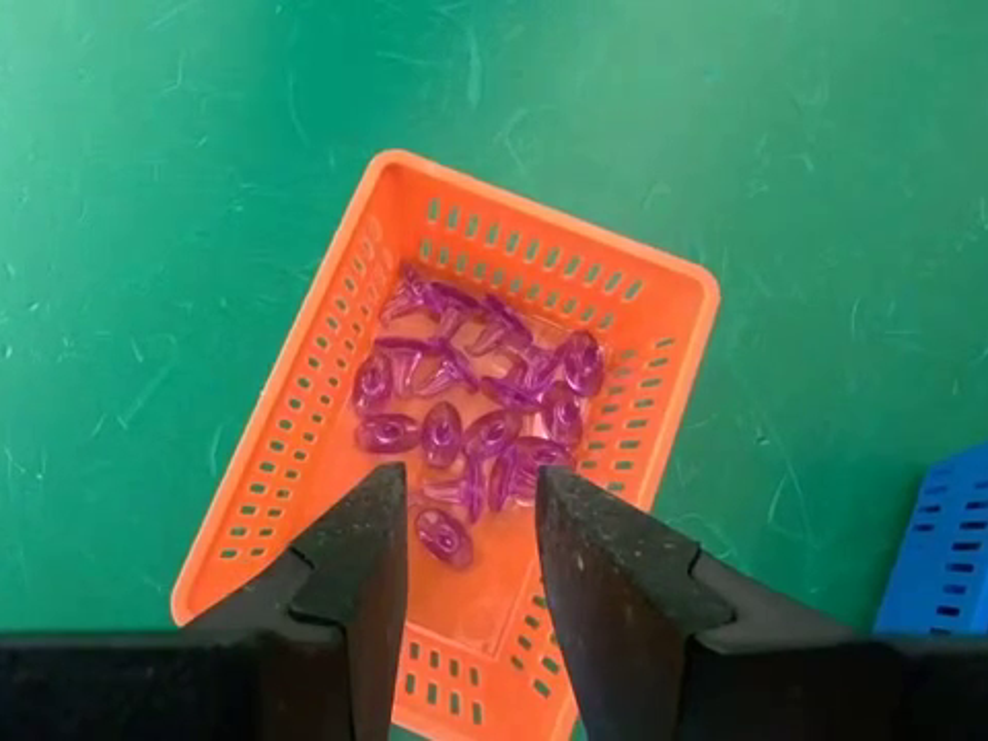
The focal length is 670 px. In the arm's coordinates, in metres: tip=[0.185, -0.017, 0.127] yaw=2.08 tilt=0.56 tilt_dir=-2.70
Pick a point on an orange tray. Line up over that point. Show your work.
Orange tray: pixel (583, 278)
Spot straight below the gripper: (429, 506)
Gap right in the image ~ 0.050 m
Gap up in the image ~ 0.073 m
Image right, in the arm's axes = (cos(yaw), sin(yaw)) = (cos(2.08), sin(2.08)) = (-0.487, 0.873)
Image up, in the arm's axes = (-sin(yaw), cos(yaw)) = (-0.873, -0.487)
Move = gap right * image right + gap up * image up = 0.050 * (-0.487, 0.873) + 0.073 * (-0.873, -0.487) = (-0.088, 0.008) m
New position = tip + move = (0.185, -0.017) + (-0.088, 0.008) = (0.097, -0.009) m
Length of the move = sqrt((-0.088)**2 + 0.008**2) = 0.088 m
Already lined up (within 0.02 m)? 0.088 >= 0.02, so no
